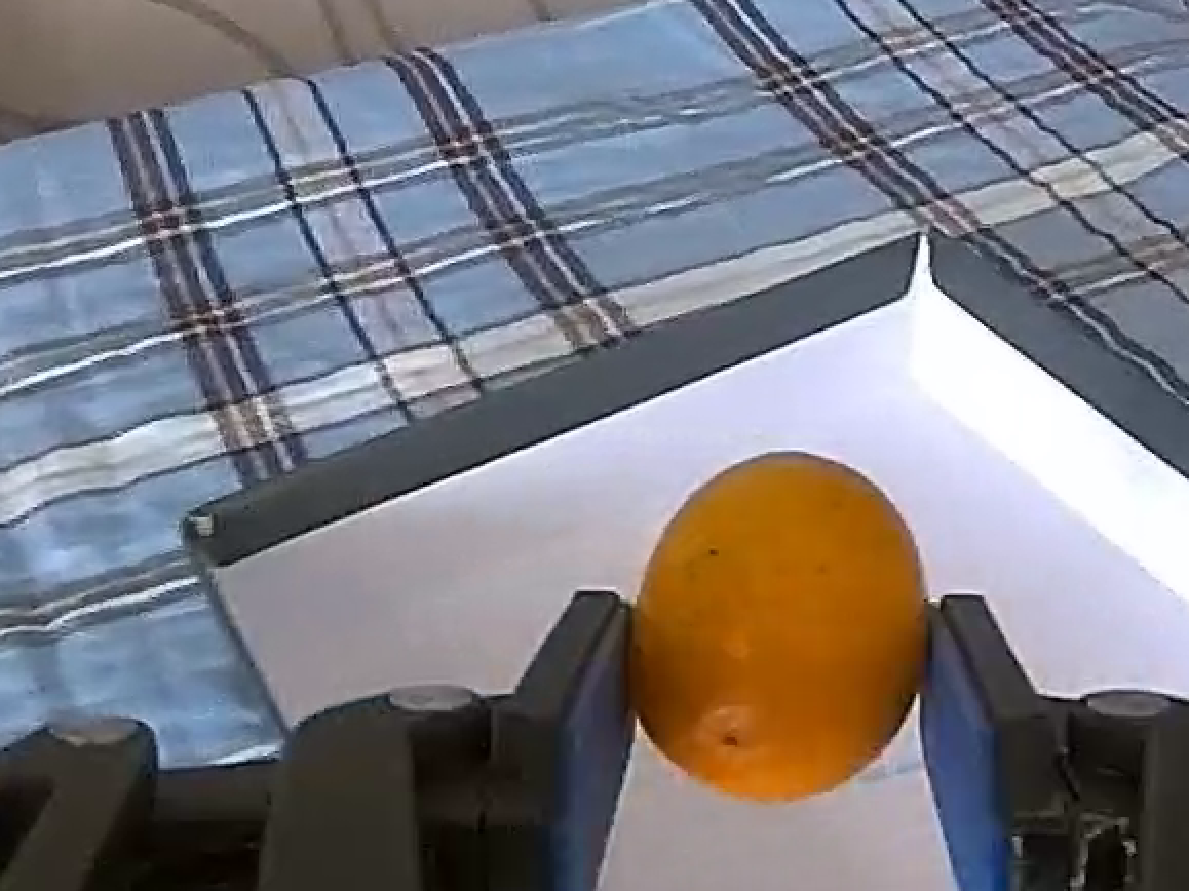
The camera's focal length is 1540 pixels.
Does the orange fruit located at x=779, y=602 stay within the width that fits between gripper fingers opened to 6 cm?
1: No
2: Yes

2: Yes

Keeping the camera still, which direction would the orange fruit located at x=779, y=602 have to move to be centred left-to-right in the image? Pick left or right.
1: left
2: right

1: left

